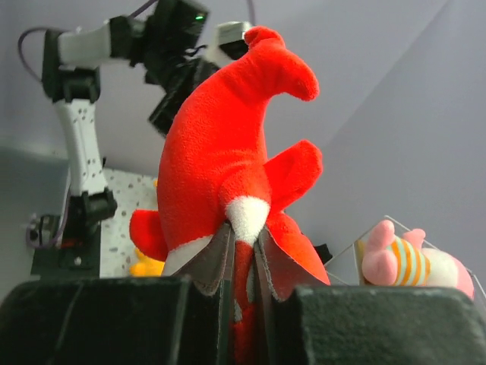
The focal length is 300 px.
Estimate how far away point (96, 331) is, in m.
0.03
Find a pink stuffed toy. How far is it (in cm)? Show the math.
Location: (396, 260)
Opposite edges: (364, 250), (462, 263)
Apparent size = √((462 − 364)² + (263 − 250)²) = 99 px
Real size ≈ 14.4 cm
Depth = focal length × real size ÷ apparent size = 300 × 14.4 ÷ 99 = 43.6 cm
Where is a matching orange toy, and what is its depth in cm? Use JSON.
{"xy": [218, 176], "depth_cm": 14.6}
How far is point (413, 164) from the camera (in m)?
0.86
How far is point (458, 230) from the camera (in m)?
0.73
